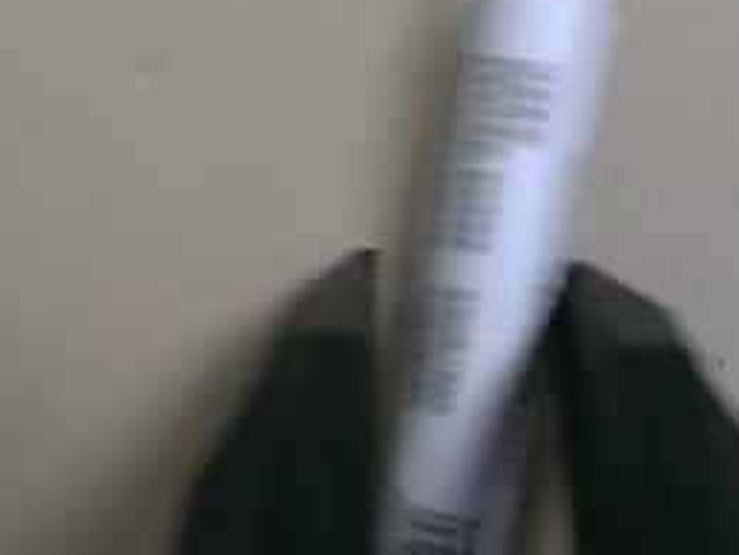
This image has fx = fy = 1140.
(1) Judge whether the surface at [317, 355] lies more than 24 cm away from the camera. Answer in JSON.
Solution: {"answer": false}
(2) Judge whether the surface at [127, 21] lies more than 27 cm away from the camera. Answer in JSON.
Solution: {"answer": false}
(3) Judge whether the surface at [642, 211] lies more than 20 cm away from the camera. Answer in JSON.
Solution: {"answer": false}
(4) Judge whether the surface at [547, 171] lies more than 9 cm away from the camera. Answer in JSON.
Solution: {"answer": true}
